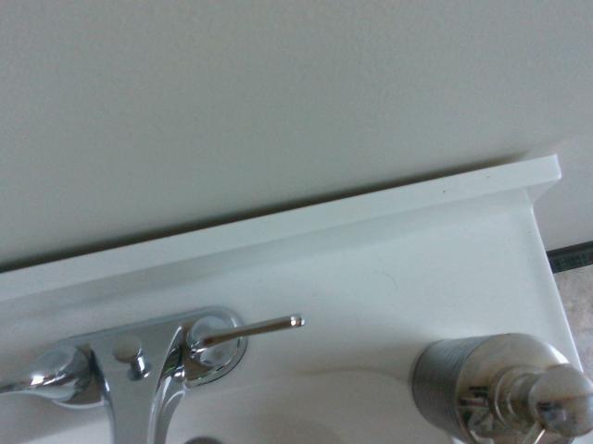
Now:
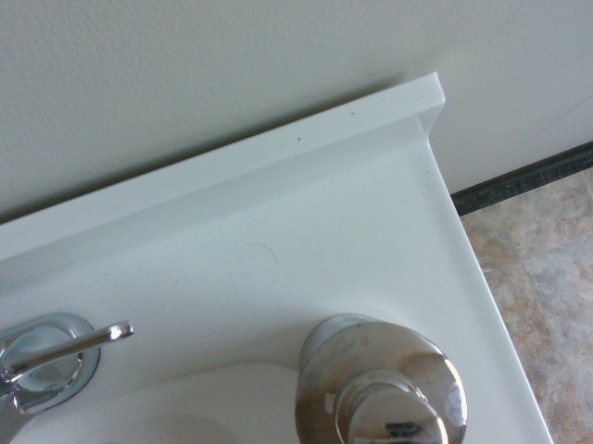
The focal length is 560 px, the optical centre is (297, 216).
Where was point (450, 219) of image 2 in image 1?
[545, 274]
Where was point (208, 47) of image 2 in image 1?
[416, 117]
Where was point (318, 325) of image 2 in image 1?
[428, 346]
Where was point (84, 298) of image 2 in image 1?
[240, 297]
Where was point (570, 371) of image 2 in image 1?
out of view
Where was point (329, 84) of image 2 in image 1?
[473, 152]
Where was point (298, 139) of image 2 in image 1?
[440, 191]
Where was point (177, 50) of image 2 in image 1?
[397, 117]
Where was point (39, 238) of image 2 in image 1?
[228, 242]
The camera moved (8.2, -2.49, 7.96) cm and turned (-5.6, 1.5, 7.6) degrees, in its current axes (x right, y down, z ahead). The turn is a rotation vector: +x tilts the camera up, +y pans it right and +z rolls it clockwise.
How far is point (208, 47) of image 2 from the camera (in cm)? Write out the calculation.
In image 1: (416, 117)
Lens distortion: small
Corrected for the turn = (416, 117) rotated by (5.6, -1.5, -7.6) degrees = (385, 46)
Disparity in x = 385 - 208 = 177 px
Pixels from centre = 385 - 297 = 88 px
Depth = (focal length * move right - pixels from centre * move ahead) / disparity = (560 * 8.2 - 88 * 7.96) / 177 = (4592 - 700.48) / 177 = 3891.52 / 177 = 22.0 cm
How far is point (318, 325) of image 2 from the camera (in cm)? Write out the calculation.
In image 1: (428, 346)
Lens distortion: small
Corrected for the turn = (428, 346) rotated by (5.6, -1.5, -7.6) degrees = (423, 272)
Disparity in x = 423 - 318 = 105 px
Pixels from centre = 423 - 297 = 126 px
Depth = (focal length * move right - pixels from centre * move ahead) / disparity = (560 * 8.2 - 126 * 7.96) / 105 = (4592 - 1002.96) / 105 = 3589.04 / 105 = 34.2 cm
